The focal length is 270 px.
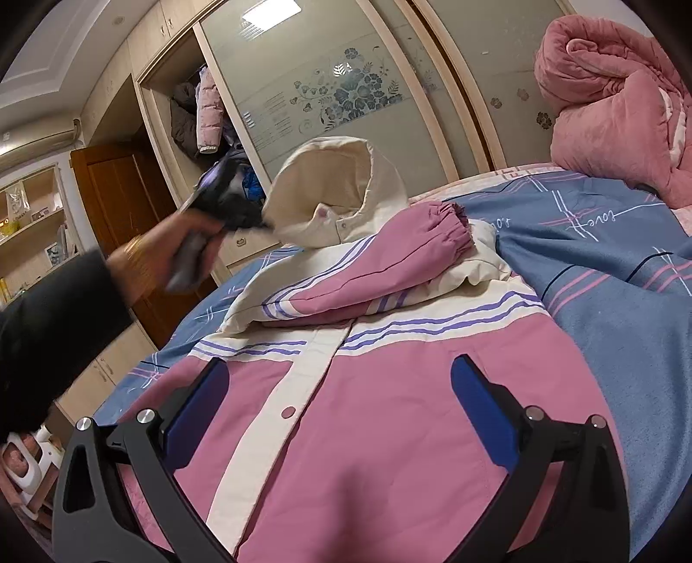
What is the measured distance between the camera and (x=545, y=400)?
0.12 m

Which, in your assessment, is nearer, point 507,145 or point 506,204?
point 506,204

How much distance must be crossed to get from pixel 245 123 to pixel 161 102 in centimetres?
81.7

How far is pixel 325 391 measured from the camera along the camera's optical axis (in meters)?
0.23

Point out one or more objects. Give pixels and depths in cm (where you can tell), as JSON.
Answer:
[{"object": "blue plaid sheet", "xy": [606, 243]}, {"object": "rolled pink quilt", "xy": [613, 104]}, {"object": "bed", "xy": [613, 277]}, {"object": "brown wooden door", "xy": [112, 195]}, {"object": "wardrobe", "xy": [346, 86], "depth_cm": 86.0}]

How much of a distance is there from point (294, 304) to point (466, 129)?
98.1 centimetres

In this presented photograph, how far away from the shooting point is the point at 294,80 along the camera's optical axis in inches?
34.60

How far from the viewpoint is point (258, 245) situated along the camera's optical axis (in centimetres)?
136.1

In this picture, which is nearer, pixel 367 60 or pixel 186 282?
pixel 186 282

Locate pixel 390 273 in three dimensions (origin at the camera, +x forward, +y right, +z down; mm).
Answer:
(305, 56, -10)

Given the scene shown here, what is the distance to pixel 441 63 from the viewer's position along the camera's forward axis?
0.73 meters

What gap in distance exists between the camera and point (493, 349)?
187 mm

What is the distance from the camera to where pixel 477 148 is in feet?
2.86

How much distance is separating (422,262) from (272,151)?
3.395 feet

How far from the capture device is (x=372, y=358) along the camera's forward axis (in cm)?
25.2

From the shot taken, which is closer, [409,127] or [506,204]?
[506,204]

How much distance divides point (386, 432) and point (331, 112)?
3.620 feet

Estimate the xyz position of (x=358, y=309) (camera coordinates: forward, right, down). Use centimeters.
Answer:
(32.9, 2.0, 3.4)
